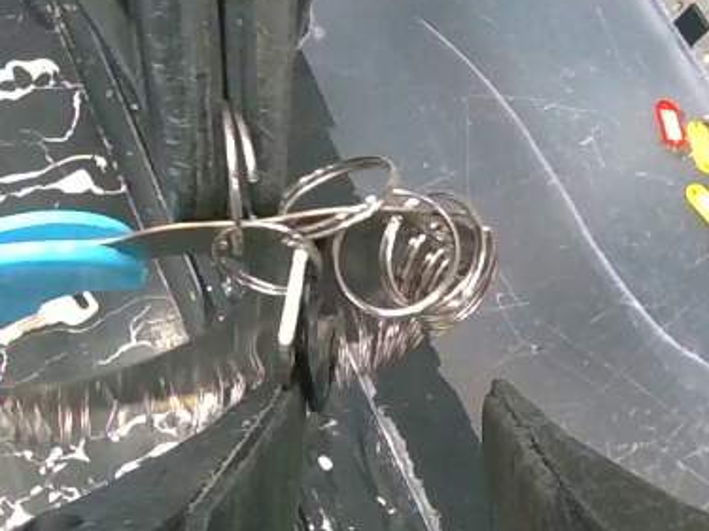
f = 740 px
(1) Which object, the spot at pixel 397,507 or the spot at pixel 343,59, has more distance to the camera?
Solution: the spot at pixel 343,59
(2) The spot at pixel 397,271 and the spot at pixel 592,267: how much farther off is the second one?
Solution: around 401 millimetres
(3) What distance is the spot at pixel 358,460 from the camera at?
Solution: around 421 millimetres
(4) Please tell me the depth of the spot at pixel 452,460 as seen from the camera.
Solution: around 434 millimetres
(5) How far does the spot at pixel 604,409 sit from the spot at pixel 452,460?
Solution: around 123 millimetres
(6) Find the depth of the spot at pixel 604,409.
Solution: around 486 millimetres
